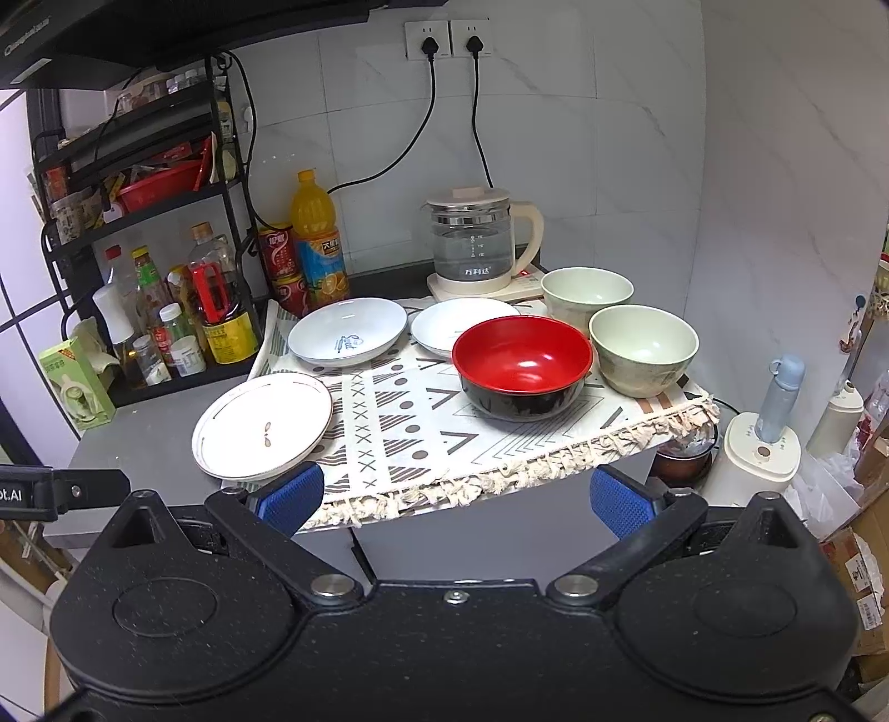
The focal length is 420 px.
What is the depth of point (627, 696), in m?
0.033
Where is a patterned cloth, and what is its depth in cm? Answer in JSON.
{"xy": [405, 445], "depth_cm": 47.7}
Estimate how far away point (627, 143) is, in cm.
83.2
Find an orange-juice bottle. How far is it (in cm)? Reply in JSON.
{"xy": [313, 214], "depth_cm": 65.9}
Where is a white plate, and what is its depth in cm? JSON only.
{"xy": [340, 334], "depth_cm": 70.0}
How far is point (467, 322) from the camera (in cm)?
69.1
